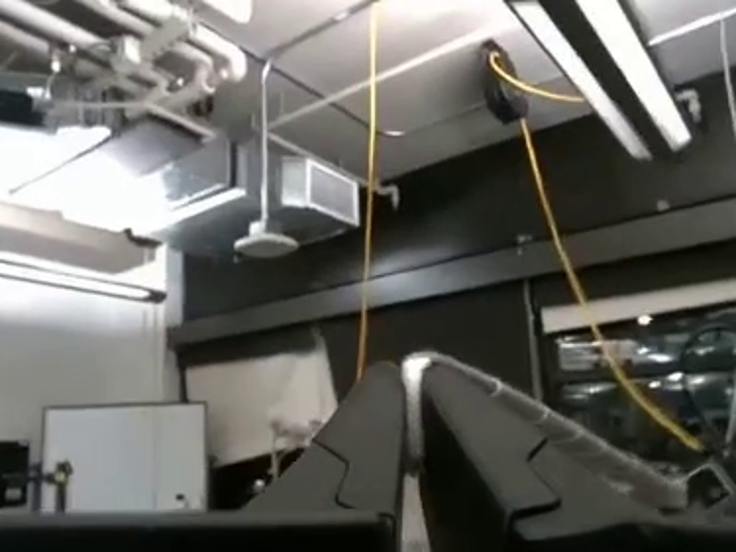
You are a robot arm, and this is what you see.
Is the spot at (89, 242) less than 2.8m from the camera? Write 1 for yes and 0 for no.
0
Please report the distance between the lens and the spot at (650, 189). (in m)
~2.571m
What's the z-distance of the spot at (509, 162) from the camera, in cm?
~291.4cm
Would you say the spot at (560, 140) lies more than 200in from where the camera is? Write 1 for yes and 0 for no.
0
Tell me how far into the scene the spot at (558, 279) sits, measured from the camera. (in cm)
~268.8cm
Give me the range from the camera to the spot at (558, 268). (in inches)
~106.1in
